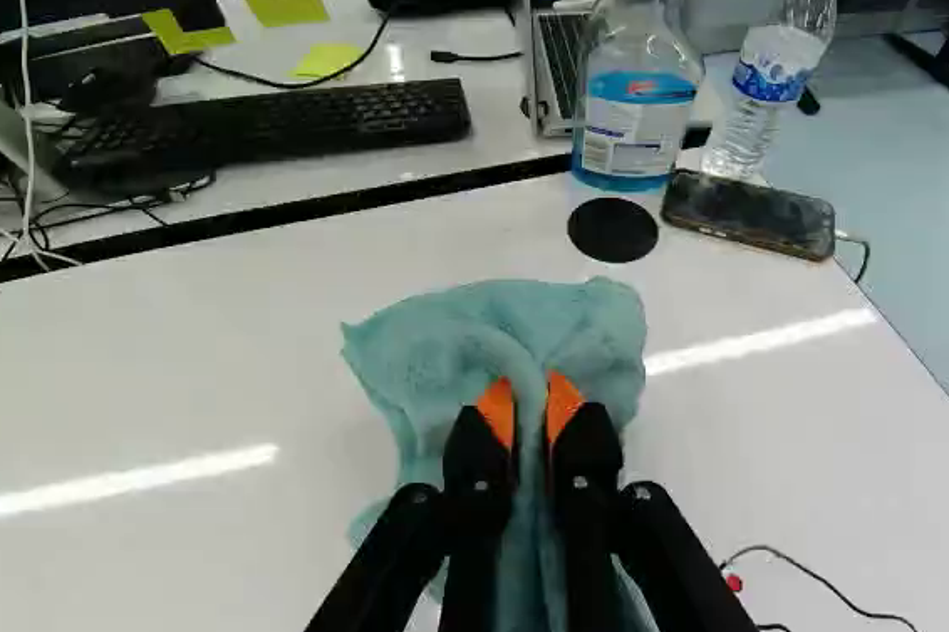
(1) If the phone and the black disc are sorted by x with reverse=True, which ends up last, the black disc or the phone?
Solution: the black disc
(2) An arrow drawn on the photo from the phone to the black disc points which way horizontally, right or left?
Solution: left
